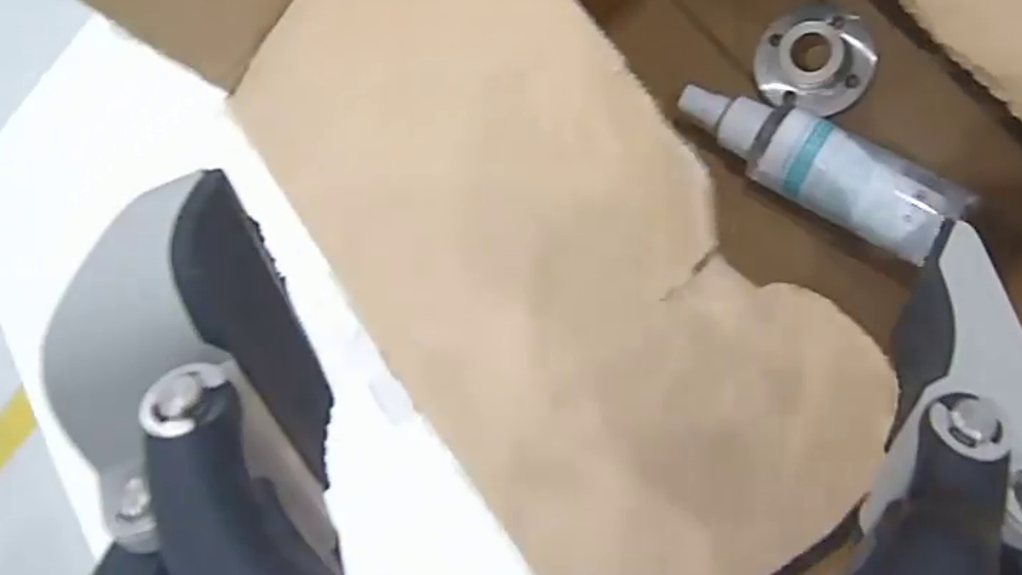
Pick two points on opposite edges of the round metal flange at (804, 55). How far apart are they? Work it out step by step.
Physical size ≈ 5.5 cm
Edges: (758, 44), (874, 74)
Size in pixels = √((874 - 758)² + (74 - 44)²) = 120 px
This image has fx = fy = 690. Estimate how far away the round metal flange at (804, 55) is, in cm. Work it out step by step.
Distance = focal length × physical size / size in pixels = 690 × 5.5 / 120 = 31.6 cm
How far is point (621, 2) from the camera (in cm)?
36.2
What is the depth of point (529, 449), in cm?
19.2
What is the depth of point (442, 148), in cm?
21.1
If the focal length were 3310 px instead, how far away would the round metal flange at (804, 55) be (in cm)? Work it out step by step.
Distance = focal length × physical size / size in pixels = 3310 × 5.5 / 120 = 151.7 cm
